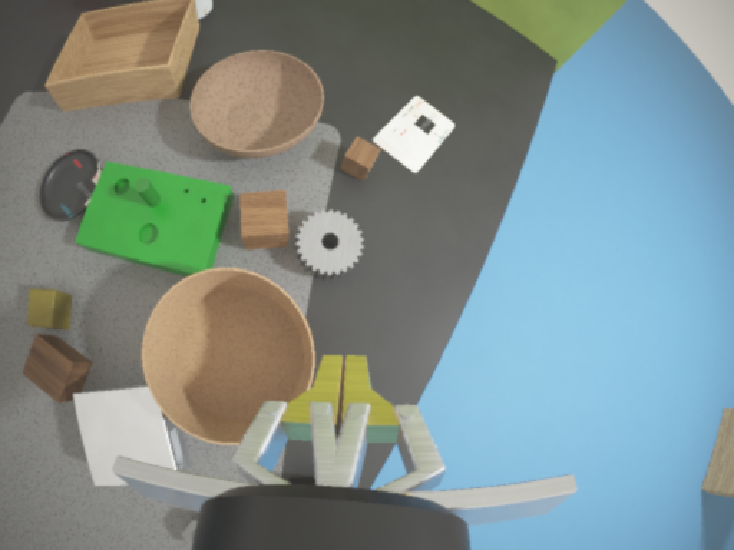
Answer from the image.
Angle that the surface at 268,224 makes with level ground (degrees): 0
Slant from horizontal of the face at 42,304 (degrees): 0
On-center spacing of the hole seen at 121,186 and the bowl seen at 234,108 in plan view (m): 0.140
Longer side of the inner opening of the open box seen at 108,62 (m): 0.138
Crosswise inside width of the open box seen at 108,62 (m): 0.107
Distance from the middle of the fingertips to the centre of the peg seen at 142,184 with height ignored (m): 0.182
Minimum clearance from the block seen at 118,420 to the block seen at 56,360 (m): 0.013
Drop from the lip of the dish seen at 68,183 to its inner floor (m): 0.009
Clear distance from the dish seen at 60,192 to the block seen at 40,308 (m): 0.066
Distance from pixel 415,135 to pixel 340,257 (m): 0.161
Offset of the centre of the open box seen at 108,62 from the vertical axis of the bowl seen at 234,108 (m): 0.178
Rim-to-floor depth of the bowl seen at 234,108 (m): 0.033
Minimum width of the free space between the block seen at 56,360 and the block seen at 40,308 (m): 0.006
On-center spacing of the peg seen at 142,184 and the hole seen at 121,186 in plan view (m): 0.036
